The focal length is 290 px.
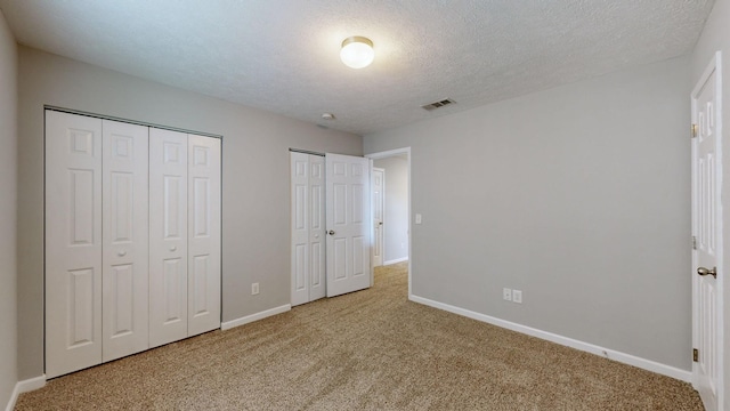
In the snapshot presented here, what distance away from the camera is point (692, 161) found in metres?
2.05

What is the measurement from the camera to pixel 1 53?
1.69 metres

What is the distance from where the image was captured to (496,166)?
3.14 m

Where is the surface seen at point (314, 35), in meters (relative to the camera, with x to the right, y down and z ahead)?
(-0.33, -1.10, 1.91)

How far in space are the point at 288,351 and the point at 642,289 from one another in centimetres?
294

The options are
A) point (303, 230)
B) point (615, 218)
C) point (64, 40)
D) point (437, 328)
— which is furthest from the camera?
point (303, 230)

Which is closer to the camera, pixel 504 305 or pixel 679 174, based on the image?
pixel 679 174

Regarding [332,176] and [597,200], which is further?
[332,176]

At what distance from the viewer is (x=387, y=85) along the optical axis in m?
2.68

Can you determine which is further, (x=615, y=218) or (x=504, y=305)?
(x=504, y=305)

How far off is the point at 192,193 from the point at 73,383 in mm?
1645

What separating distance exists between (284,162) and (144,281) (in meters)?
1.83

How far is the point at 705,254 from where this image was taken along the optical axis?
1.84 m

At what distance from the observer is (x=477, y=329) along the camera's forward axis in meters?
3.03

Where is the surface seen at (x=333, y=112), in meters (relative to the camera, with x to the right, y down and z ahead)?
(-0.37, -1.08, 3.42)

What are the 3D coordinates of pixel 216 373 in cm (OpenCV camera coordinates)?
(-114, 129, 226)

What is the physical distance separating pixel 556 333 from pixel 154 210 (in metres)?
3.85

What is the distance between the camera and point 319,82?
8.61 ft

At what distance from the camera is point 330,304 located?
3826 mm

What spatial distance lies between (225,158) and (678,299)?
4065 millimetres

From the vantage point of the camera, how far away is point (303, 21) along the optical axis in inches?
69.5

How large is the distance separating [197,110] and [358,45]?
1893 millimetres

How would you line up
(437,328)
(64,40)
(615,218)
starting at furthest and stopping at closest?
(437,328) → (615,218) → (64,40)
